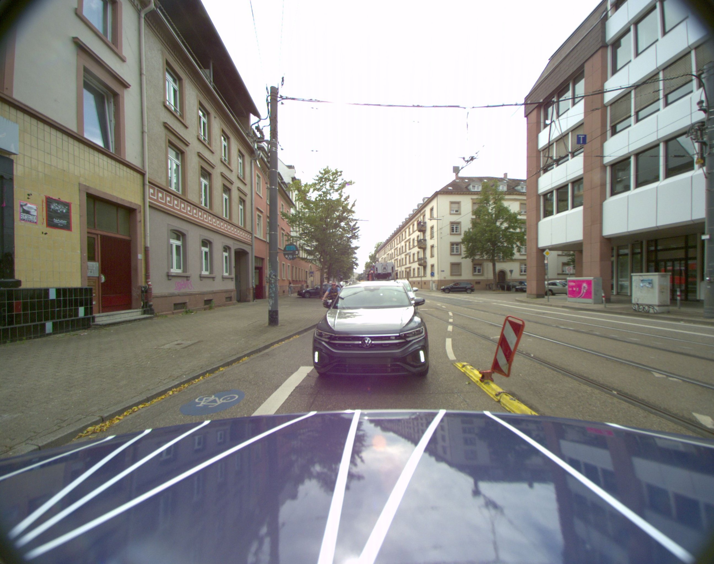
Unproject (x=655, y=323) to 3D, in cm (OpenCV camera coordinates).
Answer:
(1144, 149, 966)

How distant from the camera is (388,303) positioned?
17.6 feet

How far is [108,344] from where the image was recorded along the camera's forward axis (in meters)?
6.12

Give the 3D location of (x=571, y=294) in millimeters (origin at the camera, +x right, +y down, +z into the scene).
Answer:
(13184, 587, 15525)

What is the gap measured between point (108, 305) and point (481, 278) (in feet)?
135

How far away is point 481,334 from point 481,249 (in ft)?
91.2

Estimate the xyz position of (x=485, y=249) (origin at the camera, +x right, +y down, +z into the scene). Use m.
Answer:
(15.94, -4.46, 31.42)

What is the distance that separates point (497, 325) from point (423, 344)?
6.88 meters

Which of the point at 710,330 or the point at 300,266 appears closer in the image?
the point at 710,330

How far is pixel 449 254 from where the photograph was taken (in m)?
38.7

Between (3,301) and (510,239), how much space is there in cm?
3769

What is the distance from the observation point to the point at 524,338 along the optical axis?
3067 millimetres

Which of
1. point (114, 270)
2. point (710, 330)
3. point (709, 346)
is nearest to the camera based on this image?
point (709, 346)

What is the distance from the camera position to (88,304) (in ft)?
22.1

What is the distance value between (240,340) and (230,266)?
386 inches

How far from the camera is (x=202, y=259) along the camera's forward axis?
496 inches

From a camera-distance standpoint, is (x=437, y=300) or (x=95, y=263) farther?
(x=437, y=300)

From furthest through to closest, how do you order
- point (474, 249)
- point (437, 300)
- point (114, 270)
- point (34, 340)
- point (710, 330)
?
point (474, 249) → point (437, 300) → point (710, 330) → point (114, 270) → point (34, 340)

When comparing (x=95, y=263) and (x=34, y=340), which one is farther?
(x=95, y=263)

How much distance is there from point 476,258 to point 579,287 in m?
24.9

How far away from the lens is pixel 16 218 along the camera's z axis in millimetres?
5382

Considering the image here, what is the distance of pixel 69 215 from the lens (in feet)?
21.0

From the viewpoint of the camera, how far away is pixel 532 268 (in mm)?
19660
